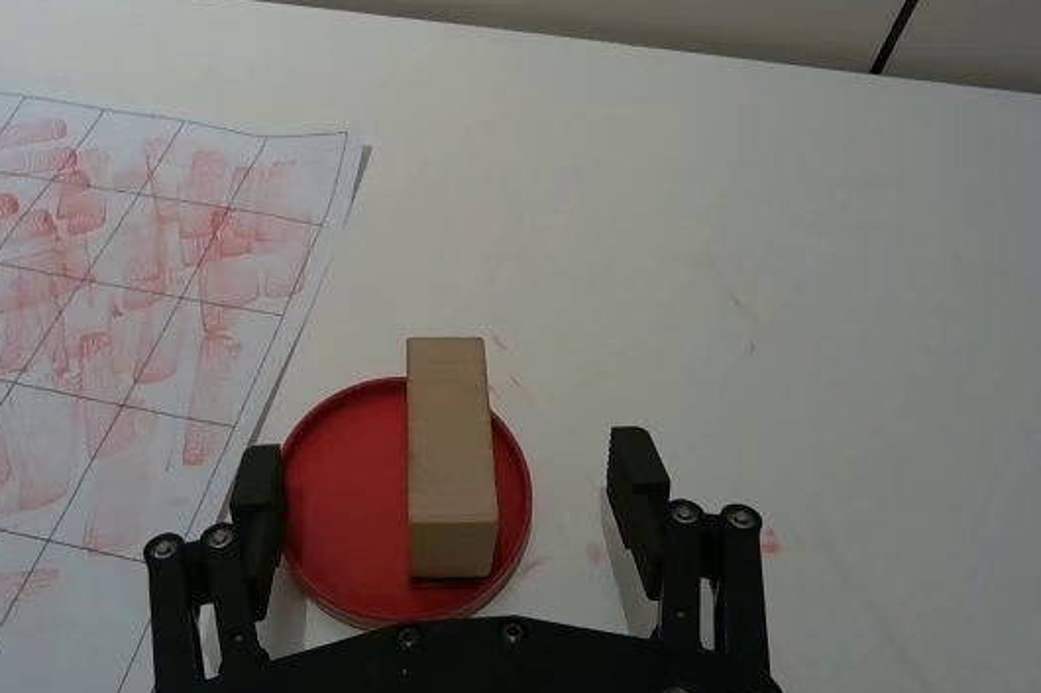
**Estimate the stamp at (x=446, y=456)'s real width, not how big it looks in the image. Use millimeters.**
About 17 millimeters.

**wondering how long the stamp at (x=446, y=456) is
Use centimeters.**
Estimated 5.0 centimeters.

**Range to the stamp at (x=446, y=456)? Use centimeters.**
I'd say 15.2 centimeters.

